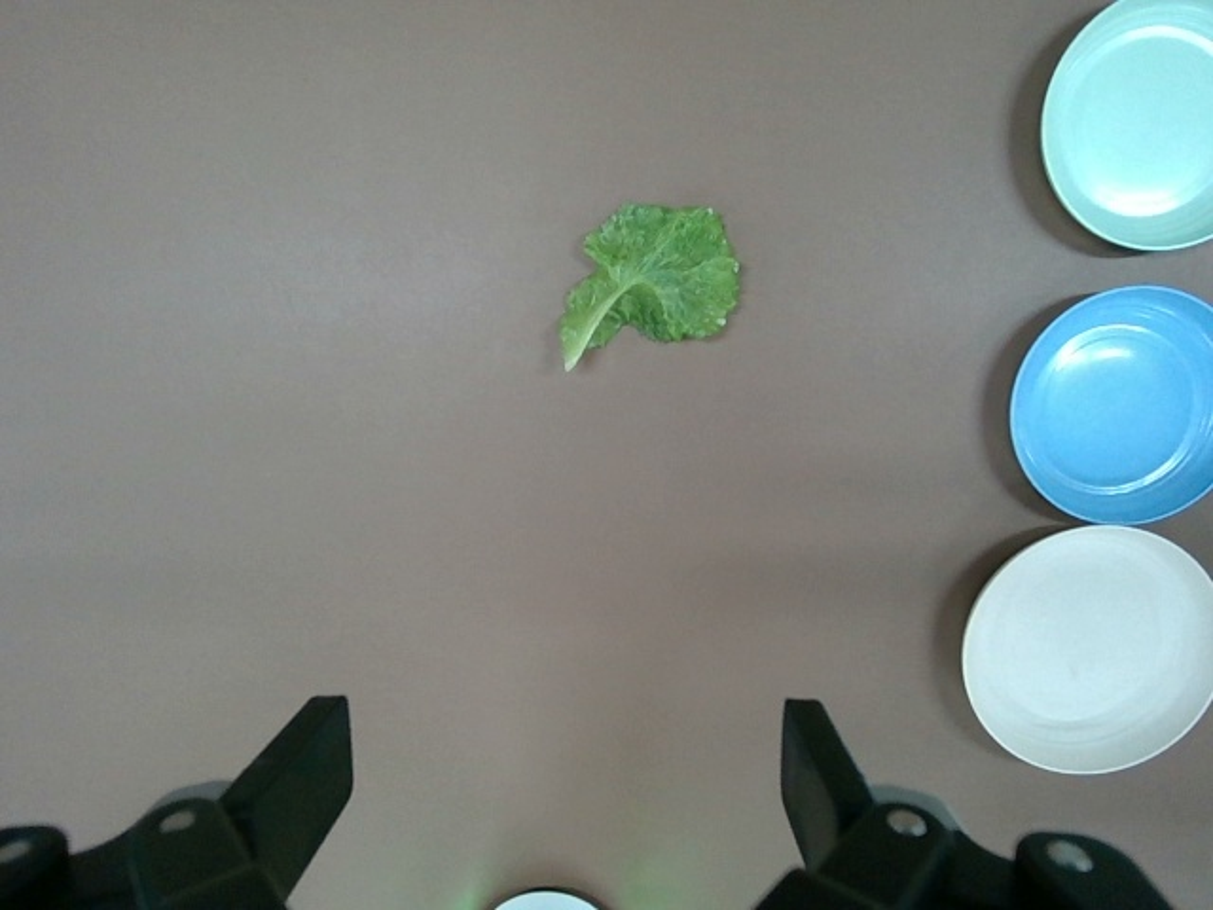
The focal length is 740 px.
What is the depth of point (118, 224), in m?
0.616
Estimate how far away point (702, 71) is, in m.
0.593
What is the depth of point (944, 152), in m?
0.600
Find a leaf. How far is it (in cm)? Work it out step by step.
Location: (664, 279)
Edges: (569, 293), (731, 255)
Size in pixels = sqrt((731 - 569)^2 + (293 - 255)^2) = 166 px
Physical size: about 13.7 cm
Depth = focal length * physical size / size in pixels = 740 * 13.7 / 166 = 61.1 cm
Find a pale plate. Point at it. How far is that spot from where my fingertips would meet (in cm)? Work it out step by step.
Where the fingertips would meet: at (566, 741), depth: about 16.4 cm
Pale plate: at (1088, 636), depth: about 64.8 cm
Forward = object depth - fingertip depth = 64.8 - 16.4 = 48.4 cm
Right of the fingertips: about 43.4 cm
Down from the fingertips: about 9.2 cm
Distance = sqrt(forward^2 + right^2 + down^2) = sqrt(48.4^2 + 43.4^2 + 9.2^2) = 65.7 cm
